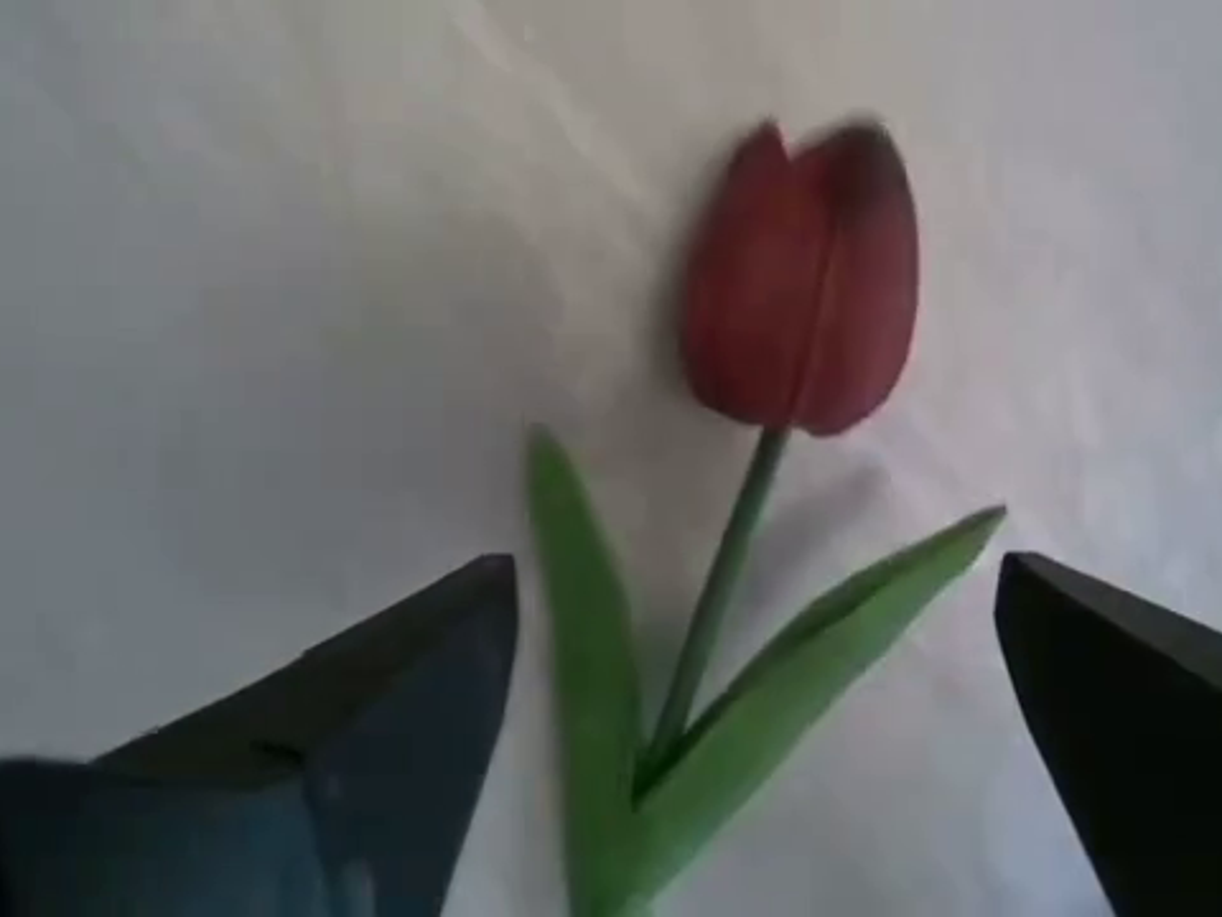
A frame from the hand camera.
would the dark red tulip be more than 1.9 centimetres across
=> Yes.
